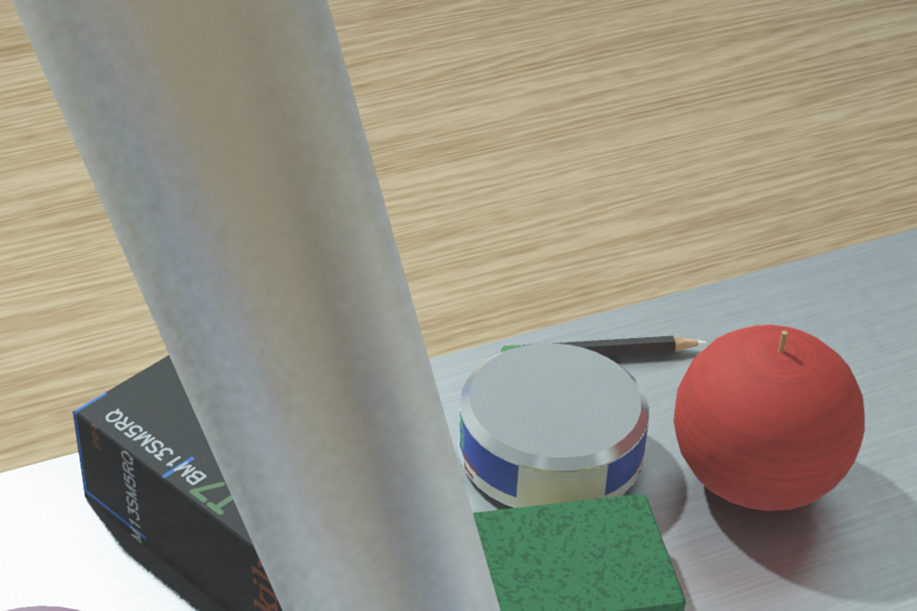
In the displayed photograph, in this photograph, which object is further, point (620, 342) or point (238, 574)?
point (620, 342)

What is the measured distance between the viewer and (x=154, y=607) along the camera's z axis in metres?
0.742

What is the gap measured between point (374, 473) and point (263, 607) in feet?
1.193

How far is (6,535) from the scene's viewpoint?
0.772m

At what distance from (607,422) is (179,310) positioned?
47.4cm

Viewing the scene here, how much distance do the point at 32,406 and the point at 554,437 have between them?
1.259 metres

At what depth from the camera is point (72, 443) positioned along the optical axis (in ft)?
6.199

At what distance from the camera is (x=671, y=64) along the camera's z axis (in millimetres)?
2537

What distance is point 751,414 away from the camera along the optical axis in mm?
751

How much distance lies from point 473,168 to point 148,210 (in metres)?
2.013

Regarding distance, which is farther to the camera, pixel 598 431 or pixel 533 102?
pixel 533 102

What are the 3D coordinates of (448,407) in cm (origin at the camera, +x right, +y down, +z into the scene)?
(-0.5, 4.8, 84.6)

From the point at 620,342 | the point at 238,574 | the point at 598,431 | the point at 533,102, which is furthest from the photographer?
the point at 533,102

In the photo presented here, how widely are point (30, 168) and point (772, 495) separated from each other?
168.6 centimetres

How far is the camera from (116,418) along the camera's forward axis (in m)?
0.754

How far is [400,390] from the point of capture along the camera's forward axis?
362mm

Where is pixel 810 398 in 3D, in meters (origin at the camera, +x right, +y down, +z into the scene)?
(0.148, 0.039, 0.752)

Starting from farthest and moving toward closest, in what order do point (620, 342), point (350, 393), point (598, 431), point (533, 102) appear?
point (533, 102)
point (620, 342)
point (598, 431)
point (350, 393)

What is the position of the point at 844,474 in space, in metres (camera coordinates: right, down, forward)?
(0.168, 0.073, 0.775)

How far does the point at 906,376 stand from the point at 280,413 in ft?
1.914

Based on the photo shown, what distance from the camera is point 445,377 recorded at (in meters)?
0.862

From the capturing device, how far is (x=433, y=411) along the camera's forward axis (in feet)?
1.247

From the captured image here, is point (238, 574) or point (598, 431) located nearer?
point (238, 574)
